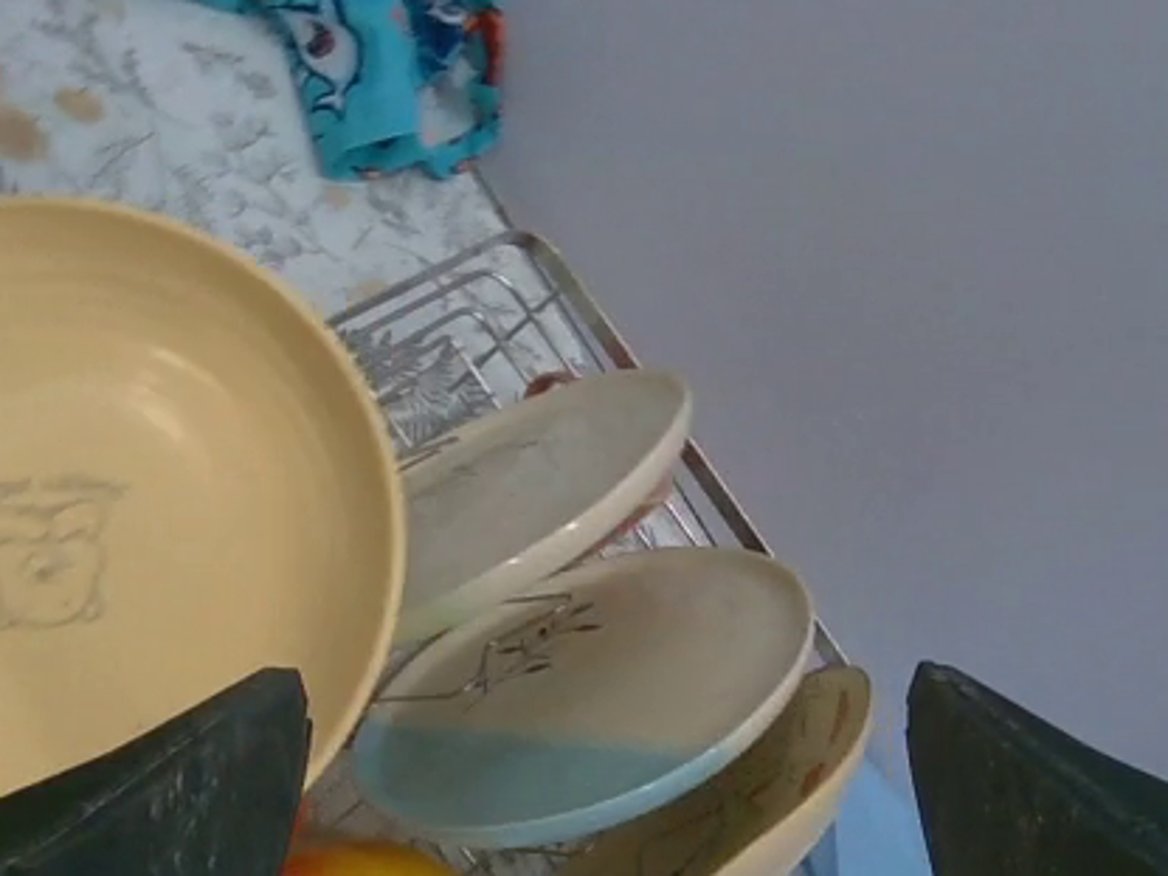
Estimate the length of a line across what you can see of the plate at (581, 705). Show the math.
Actual size ≈ 19.5 cm
Edges: (376, 807), (807, 592)
Apparent size = √((807 - 376)² + (807 - 592)²) = 482 px
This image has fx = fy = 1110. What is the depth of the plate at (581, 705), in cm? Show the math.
Distance = focal length × actual size / apparent size = 1110 × 19.5 / 482 = 44.9 cm
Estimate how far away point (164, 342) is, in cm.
32.6
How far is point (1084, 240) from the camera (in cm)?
48.6
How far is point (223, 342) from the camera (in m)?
0.325
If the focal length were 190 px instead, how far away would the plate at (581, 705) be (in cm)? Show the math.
Distance = focal length × actual size / apparent size = 190 × 19.5 / 482 = 7.7 cm
